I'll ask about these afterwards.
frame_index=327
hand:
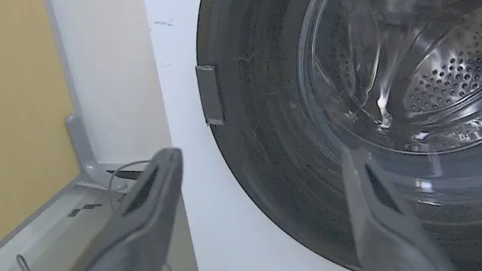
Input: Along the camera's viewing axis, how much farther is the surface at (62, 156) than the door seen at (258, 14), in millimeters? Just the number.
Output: 730
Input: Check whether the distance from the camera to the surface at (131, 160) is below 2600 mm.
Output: yes
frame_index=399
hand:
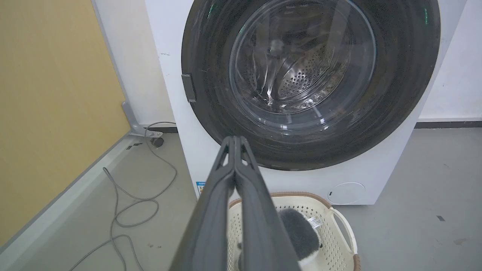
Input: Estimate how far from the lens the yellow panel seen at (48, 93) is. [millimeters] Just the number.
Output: 645
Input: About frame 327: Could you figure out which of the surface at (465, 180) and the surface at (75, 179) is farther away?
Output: surface at (75, 179)
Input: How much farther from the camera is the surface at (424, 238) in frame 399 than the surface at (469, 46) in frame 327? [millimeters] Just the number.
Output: 124
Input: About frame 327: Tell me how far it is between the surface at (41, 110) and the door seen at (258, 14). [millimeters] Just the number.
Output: 822
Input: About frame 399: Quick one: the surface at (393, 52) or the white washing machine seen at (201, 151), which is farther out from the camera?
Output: white washing machine seen at (201, 151)
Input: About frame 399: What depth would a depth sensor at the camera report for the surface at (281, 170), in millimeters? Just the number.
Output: 499
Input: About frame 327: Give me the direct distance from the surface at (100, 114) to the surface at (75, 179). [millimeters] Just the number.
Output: 193
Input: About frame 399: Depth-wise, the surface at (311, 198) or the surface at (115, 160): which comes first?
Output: surface at (311, 198)
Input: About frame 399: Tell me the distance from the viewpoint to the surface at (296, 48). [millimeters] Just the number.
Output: 406
